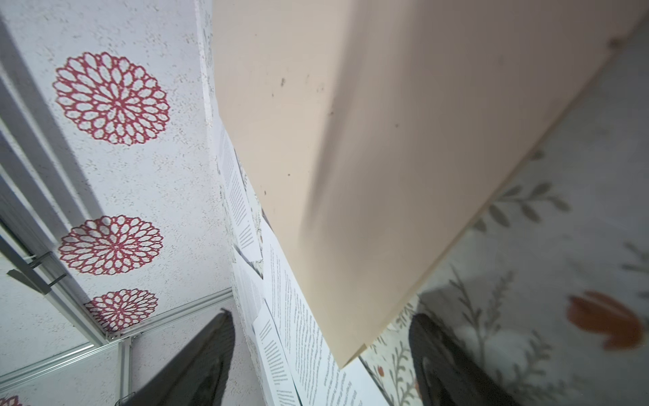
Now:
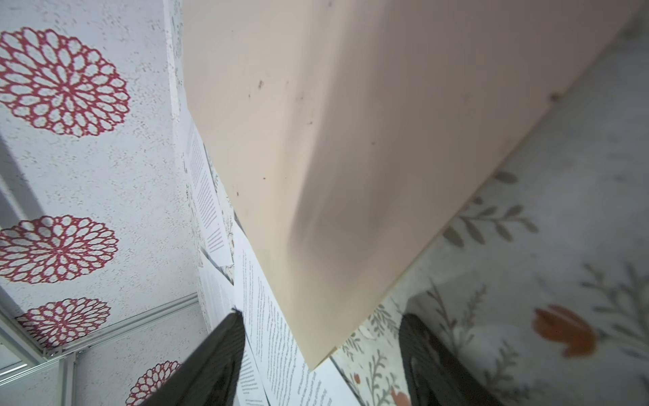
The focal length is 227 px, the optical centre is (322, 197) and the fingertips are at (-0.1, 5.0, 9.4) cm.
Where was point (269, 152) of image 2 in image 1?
[291, 146]
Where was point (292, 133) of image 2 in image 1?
[313, 125]
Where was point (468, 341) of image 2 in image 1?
[494, 332]
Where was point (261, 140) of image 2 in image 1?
[284, 136]
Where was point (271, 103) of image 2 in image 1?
[293, 98]
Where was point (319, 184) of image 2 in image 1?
[338, 175]
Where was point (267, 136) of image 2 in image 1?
[289, 132]
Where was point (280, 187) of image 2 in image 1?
[302, 180]
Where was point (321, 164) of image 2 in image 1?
[339, 154]
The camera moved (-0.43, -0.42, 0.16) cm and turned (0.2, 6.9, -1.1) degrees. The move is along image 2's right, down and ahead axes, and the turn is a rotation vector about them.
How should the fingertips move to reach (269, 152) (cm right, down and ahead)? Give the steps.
In image 1: (291, 146)
Lens distortion: small
Without the rotation = (291, 146) rotated by (-0.2, -6.9, 1.1) degrees = (264, 145)
Shift in y = 145 - 152 = -7 px, too small to triangulate
Estimated depth ≈ 14.7 cm
Right of the camera ≈ -3.4 cm
Down from the camera ≈ -2.7 cm
From the fingertips = (right, down, depth) - fingertips = (-3.4, -2.7, 14.7) - (-0.1, 5.0, 9.4) = (-3.3, -7.7, 5.3) cm
Between the fingers? no
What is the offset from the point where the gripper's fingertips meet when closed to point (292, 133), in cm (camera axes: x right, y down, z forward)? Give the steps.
In image 1: (313, 125)
Lens distortion: small
Without the rotation = (313, 125) rotated by (-0.2, -6.9, 1.1) degrees = (287, 125)
Shift in y = 125 - 133 = -8 px, too small to triangulate
Estimated depth ≈ 12.4 cm
Right of the camera ≈ -1.6 cm
Down from the camera ≈ -3.3 cm
From the fingertips = (right, down, depth) - fingertips = (-1.6, -3.3, 12.4) - (-0.1, 5.0, 9.4) = (-1.5, -8.3, 3.0) cm
Between the fingers? no
